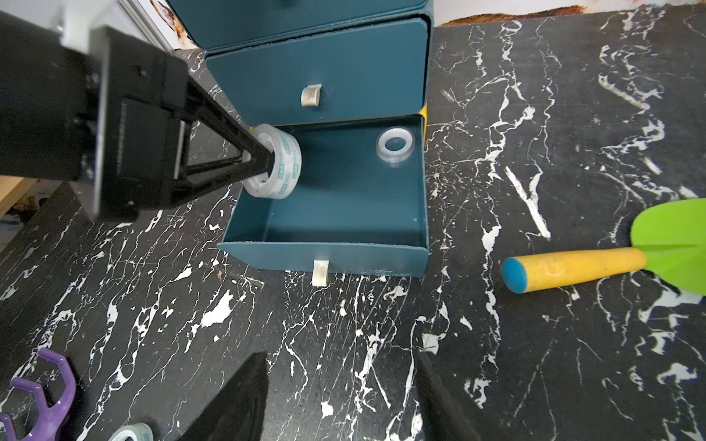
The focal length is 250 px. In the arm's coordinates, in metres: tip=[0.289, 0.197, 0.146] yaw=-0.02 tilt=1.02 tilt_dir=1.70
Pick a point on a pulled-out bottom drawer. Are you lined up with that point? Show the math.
Pulled-out bottom drawer: at (324, 254)
Going straight down, the gripper lands at: (381, 374)
Offset right in the image ~ -0.038 m
Offset up in the image ~ 0.083 m
Image right, in the arm's axes = (cos(yaw), sin(yaw)) = (cos(-0.02), sin(-0.02)) = (1.000, -0.020)
Image up, in the arm's axes = (-sin(yaw), cos(yaw)) = (0.020, 1.000)
Move = offset right * image right + offset up * image up = -0.038 * (1.000, -0.020) + 0.083 * (0.020, 1.000) = (-0.036, 0.084) m
New position = tip + move = (0.289, 0.197) + (-0.036, 0.084) = (0.253, 0.281) m
Length of the move = sqrt((-0.036)**2 + 0.084**2) = 0.091 m
Lined up (within 0.02 m)? 0.091 >= 0.02, so no
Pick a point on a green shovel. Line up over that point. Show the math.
Green shovel: at (573, 269)
Going straight down, the gripper lands at: (381, 374)
Offset right in the image ~ 0.150 m
Offset up in the image ~ 0.062 m
Image right, in the arm's axes = (cos(yaw), sin(yaw)) = (cos(-0.02), sin(-0.02)) = (1.000, -0.020)
Image up, in the arm's axes = (-sin(yaw), cos(yaw)) = (0.020, 1.000)
Move = offset right * image right + offset up * image up = 0.150 * (1.000, -0.020) + 0.062 * (0.020, 1.000) = (0.151, 0.059) m
New position = tip + move = (0.289, 0.197) + (0.151, 0.059) = (0.440, 0.256) m
Length of the move = sqrt(0.151**2 + 0.059**2) = 0.162 m
Lined up already (within 0.02 m)? 0.162 >= 0.02, so no
